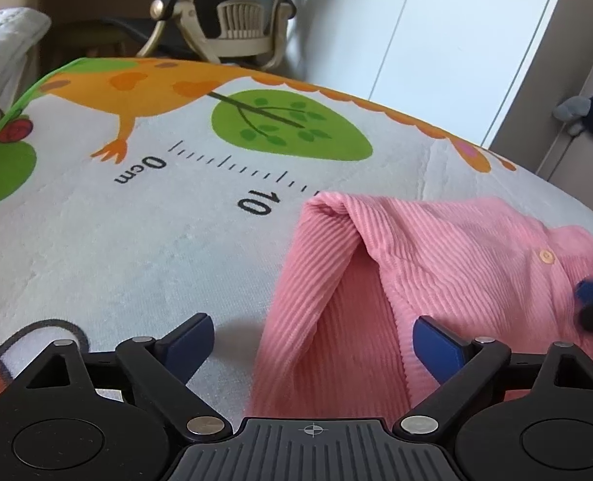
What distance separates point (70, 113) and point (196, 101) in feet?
0.437

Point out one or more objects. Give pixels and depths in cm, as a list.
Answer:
- small button (546, 256): 21.1 cm
- printed mat (141, 252): 19.2 cm
- pink ribbed garment (408, 262): 18.5 cm

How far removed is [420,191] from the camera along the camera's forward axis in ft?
1.036

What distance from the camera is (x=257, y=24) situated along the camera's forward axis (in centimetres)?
96.3

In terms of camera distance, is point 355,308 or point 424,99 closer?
point 355,308

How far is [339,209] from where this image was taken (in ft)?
0.699

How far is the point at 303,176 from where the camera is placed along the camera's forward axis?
0.280 metres

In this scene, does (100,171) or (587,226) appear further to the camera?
(587,226)

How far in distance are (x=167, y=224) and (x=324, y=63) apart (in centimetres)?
109.5

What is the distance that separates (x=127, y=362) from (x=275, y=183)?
0.198 metres

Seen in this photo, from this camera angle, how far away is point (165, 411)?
0.064m

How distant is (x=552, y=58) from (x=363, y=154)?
2.352 feet

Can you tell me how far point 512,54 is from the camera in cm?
61.4

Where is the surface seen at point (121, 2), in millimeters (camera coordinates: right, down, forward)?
(-743, -983, 1133)

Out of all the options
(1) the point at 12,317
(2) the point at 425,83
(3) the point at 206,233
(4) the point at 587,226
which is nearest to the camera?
(1) the point at 12,317

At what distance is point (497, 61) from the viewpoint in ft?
2.128

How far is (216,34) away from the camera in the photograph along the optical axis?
86.6cm

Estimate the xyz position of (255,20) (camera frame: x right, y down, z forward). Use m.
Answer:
(-0.130, -0.667, 0.948)
